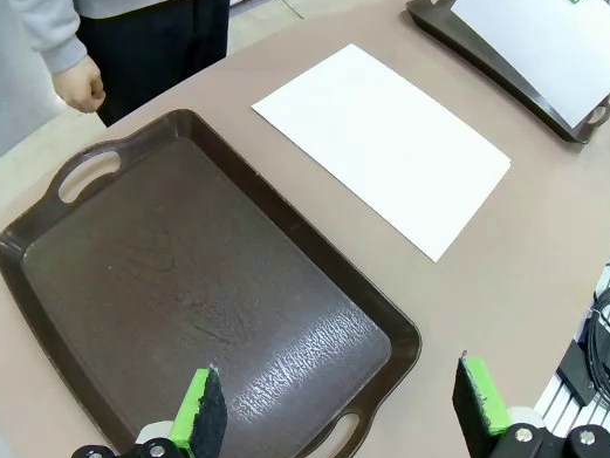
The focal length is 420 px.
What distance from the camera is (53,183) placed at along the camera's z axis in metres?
0.417

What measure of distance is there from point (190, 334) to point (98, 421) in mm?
124

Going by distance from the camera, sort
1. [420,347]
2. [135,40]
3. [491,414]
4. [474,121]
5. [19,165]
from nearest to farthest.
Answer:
[491,414]
[420,347]
[474,121]
[135,40]
[19,165]

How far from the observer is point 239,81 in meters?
0.550

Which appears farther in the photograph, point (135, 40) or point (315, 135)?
point (135, 40)

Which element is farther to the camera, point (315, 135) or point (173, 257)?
point (315, 135)

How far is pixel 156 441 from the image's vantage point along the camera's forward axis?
3.60 inches

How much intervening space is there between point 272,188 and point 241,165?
0.150ft

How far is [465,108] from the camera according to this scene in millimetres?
589

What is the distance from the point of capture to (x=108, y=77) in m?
0.701

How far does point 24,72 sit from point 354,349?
212.3 cm

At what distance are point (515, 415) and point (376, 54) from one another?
0.613 m

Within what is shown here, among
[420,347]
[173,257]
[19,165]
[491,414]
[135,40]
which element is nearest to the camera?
[491,414]

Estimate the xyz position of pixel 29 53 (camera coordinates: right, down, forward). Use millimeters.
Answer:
(-1438, -917, 1739)

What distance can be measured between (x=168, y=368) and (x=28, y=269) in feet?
0.642

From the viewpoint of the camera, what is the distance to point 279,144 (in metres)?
0.510

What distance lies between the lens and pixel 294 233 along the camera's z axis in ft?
1.455

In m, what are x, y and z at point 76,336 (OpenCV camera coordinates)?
(-0.230, 0.105, 0.372)

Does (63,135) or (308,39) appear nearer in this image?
(308,39)

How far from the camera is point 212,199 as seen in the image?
0.457 metres

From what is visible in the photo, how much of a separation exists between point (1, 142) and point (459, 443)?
193.2cm

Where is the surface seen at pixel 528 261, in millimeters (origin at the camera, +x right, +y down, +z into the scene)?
(282, 40, 482)

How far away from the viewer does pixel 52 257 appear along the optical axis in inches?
15.93
